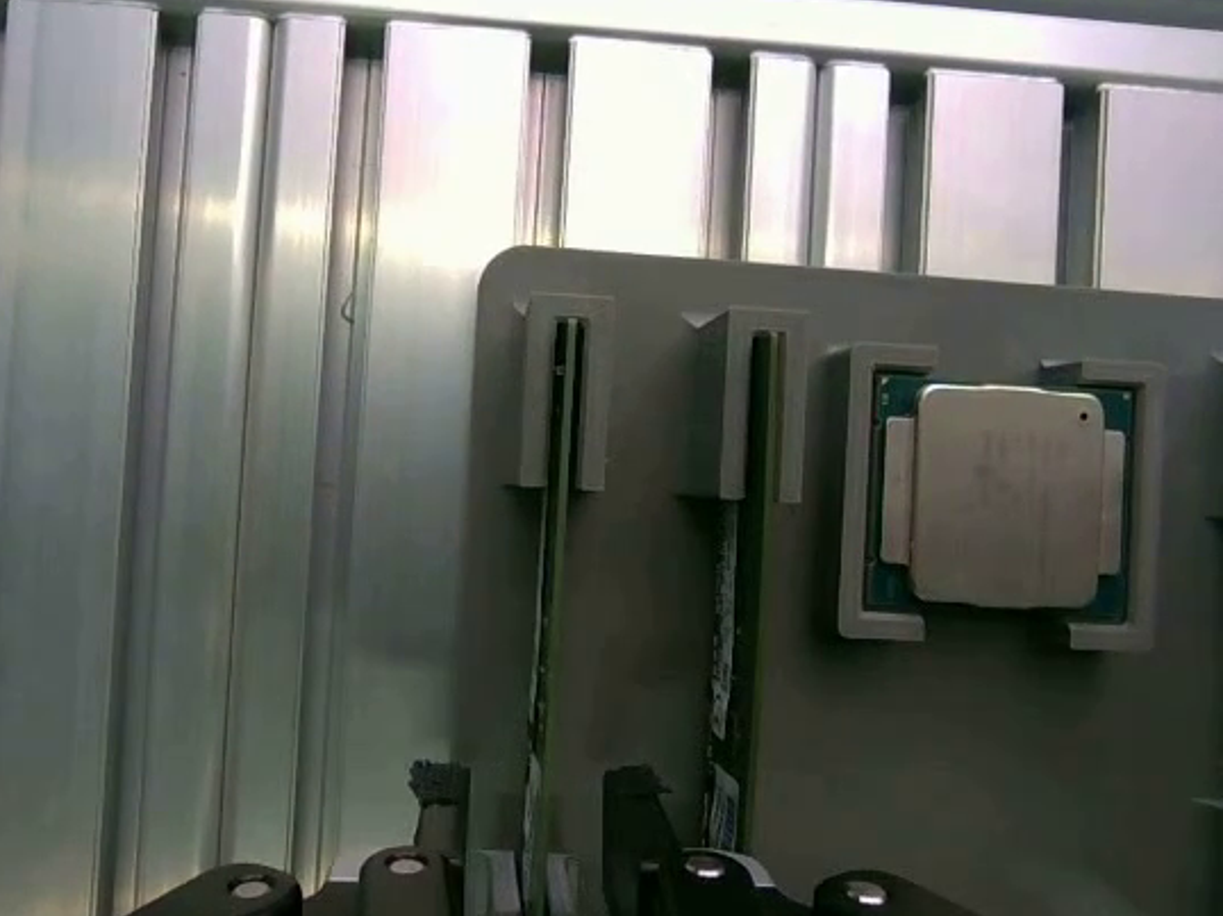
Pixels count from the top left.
Tell me how wide the processor chip seen at x=1008, y=498 is. A rough figure will do. Spell it out. Answer: five centimetres
Estimate the camera's range to the grey parts holder seen at x=644, y=653. A rough figure will do. Spell it out. Answer: eighteen centimetres
need distance the ribbed metal counter seen at x=64, y=494 to the ram seen at x=548, y=560
A rough figure will do. Spell it out. Answer: ten centimetres
I need the actual distance from the grey parts holder seen at x=644, y=653 to the processor chip seen at x=1008, y=498, not the on-screen one. A rough figure will do. Spell it out. Answer: eight centimetres
